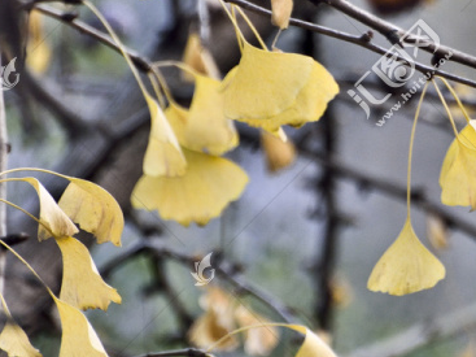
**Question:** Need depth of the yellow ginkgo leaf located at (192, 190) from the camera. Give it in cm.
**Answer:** Close to 51.7 cm.

